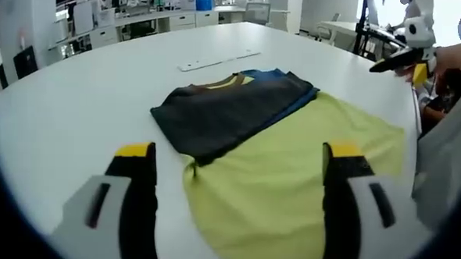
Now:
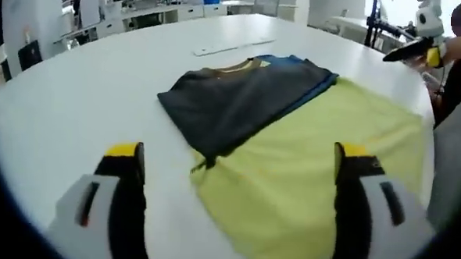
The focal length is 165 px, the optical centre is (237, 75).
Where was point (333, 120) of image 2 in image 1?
[309, 133]
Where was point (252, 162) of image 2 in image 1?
[231, 171]
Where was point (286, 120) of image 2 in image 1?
[264, 134]
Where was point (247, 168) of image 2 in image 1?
[227, 176]
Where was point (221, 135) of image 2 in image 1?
[205, 147]
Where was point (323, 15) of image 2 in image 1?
[314, 20]
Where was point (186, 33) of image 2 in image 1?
[177, 45]
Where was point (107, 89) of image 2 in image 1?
[103, 102]
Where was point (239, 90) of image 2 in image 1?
[223, 106]
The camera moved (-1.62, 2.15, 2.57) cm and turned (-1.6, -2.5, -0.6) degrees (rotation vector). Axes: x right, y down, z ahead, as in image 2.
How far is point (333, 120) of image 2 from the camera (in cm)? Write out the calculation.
In image 1: (309, 133)
Lens distortion: too large to triangulate
Depth ≈ 21.0 cm
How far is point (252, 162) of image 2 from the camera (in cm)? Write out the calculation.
In image 1: (231, 171)
Lens distortion: too large to triangulate
Depth ≈ 15.4 cm
